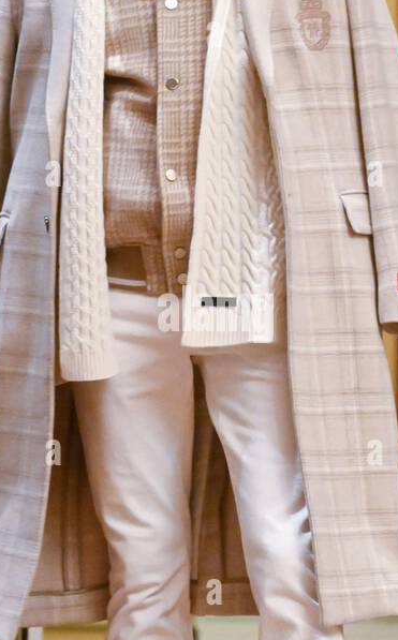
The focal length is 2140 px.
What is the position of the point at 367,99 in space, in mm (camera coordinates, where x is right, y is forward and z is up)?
(282, 3579, 369)

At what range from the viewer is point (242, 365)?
3589 millimetres

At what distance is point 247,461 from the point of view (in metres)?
3.56

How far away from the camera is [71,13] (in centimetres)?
365

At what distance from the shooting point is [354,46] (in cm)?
361

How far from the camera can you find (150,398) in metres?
3.64

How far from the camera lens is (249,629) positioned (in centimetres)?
796

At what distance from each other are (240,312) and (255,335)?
0.04m

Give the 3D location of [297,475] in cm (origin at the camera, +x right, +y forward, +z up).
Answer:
(17, 358, -26)

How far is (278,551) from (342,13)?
92cm

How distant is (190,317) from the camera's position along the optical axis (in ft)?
11.4

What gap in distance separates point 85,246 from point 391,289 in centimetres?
51

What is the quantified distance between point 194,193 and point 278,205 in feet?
0.54

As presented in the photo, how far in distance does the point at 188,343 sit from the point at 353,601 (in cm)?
50

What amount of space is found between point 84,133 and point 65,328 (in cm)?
33

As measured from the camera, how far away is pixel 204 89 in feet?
11.5

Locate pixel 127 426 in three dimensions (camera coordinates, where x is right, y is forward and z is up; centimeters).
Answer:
(-12, 364, -18)

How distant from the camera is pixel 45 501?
3.62 m
